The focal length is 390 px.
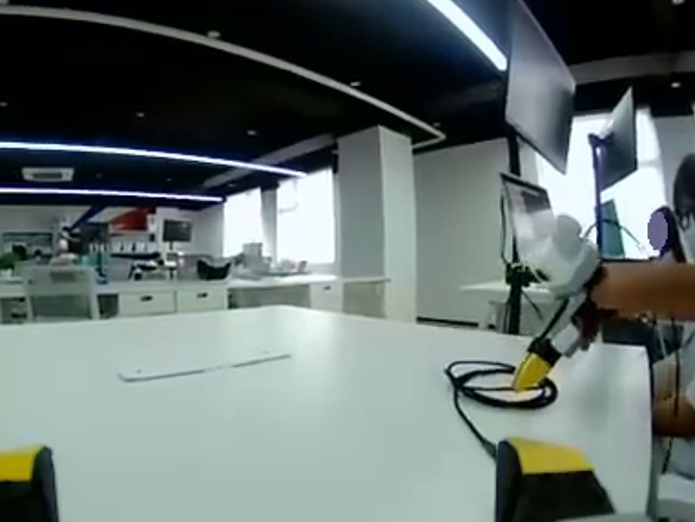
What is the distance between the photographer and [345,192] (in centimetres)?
521.1

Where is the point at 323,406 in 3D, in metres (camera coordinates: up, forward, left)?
(-0.168, 0.425, 0.023)

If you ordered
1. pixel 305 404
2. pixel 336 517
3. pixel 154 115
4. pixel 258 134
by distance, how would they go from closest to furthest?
pixel 336 517 < pixel 305 404 < pixel 154 115 < pixel 258 134

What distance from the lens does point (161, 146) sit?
4890 mm

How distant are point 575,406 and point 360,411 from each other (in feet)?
0.878

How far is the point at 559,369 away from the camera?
0.537 meters

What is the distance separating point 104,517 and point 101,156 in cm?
599.2

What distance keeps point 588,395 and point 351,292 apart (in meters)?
3.953

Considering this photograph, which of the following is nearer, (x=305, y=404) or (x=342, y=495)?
(x=342, y=495)

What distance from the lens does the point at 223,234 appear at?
256.39 inches

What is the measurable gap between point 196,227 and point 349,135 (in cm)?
316.0

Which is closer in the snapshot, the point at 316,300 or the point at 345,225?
the point at 316,300

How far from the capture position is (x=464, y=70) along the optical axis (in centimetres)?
366.0

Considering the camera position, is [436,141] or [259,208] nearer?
[436,141]

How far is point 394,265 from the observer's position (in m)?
4.881

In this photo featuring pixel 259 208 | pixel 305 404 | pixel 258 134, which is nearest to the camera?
pixel 305 404

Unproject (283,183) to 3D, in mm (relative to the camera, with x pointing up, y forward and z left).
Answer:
(1360, 6577, 1091)

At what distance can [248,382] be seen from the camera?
50.5 cm

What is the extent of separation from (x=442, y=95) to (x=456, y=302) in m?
2.795

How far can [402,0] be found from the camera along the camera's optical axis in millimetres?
2523

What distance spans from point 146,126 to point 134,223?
6.743 feet

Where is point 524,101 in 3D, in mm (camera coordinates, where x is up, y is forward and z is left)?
(384, 818, -451)

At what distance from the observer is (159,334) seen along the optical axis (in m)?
0.796
